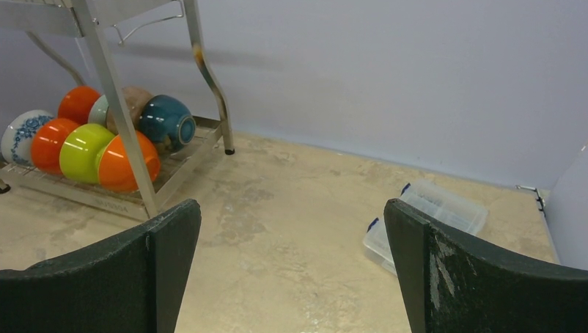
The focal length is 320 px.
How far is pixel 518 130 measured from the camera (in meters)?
0.619

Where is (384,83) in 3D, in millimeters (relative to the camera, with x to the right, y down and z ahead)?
(187, -172, 658)

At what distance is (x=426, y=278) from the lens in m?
0.104

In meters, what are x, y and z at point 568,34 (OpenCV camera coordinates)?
(0.444, -0.214, 0.511)

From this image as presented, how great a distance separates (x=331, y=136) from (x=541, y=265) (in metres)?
0.704

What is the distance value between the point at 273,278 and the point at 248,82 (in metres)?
0.466

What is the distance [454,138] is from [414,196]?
7.36 inches

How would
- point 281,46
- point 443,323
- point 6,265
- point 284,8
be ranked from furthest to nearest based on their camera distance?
point 281,46 > point 284,8 > point 6,265 > point 443,323

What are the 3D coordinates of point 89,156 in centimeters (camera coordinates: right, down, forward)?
(-35.0, -1.7, 54.2)

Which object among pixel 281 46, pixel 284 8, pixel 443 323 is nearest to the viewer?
pixel 443 323

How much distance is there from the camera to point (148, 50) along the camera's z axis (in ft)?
2.646

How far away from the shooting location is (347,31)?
2.049 feet

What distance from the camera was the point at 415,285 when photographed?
0.368 feet

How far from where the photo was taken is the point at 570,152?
0.611 meters

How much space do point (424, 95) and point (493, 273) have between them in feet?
2.094

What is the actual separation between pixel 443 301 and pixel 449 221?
50.3 cm

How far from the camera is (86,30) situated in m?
0.334

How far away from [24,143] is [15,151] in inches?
0.86

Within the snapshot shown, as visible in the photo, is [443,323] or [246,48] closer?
[443,323]

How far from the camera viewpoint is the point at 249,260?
0.520 m

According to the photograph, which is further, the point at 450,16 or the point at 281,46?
the point at 281,46

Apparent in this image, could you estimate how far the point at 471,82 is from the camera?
1.968 ft

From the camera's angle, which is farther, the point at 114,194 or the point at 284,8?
the point at 284,8
